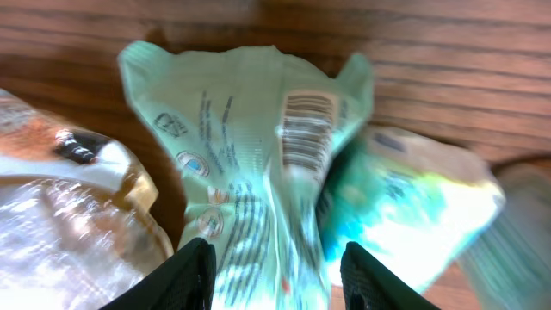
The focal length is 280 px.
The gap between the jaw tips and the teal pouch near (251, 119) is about 5cm.
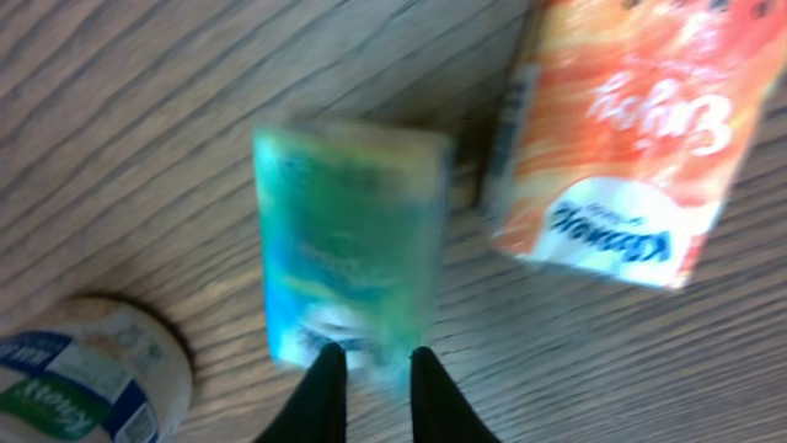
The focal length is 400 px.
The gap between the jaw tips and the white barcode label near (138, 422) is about 9cm.
